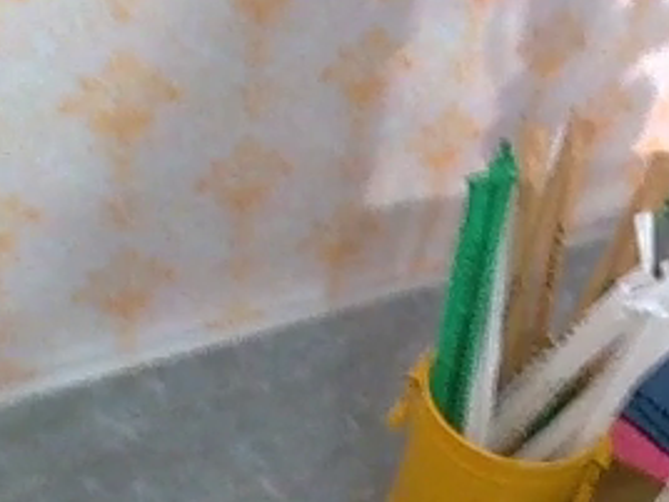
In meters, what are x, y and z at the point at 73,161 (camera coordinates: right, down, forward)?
(-0.130, -0.045, 0.531)

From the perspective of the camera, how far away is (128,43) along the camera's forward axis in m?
0.50

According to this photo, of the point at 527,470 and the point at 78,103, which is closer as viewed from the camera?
the point at 527,470

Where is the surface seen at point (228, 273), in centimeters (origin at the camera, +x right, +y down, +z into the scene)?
(-6.4, 1.5, 63.6)

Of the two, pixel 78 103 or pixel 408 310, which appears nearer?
pixel 78 103

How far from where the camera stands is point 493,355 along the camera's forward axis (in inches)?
18.96

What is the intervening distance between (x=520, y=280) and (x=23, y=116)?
0.823 ft

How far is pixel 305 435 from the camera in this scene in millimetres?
577

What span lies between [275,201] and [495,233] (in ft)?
0.63

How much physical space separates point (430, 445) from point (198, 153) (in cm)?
21.4

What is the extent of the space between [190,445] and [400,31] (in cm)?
26.4

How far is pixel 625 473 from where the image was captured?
1.701 ft

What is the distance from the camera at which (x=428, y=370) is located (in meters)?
0.47

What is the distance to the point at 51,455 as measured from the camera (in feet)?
1.79

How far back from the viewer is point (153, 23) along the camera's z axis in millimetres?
503

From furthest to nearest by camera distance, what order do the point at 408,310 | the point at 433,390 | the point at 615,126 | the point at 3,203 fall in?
the point at 615,126
the point at 408,310
the point at 3,203
the point at 433,390

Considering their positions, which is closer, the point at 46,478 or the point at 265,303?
the point at 46,478

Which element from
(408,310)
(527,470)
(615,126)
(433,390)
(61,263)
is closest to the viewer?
(527,470)

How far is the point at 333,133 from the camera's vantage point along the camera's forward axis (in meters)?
0.60

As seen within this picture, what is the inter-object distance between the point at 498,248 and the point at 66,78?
0.22m

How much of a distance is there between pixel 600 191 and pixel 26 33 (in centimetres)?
47.1

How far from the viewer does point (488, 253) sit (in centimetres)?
46.7

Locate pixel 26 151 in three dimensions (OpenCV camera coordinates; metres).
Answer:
(-0.148, -0.048, 0.515)
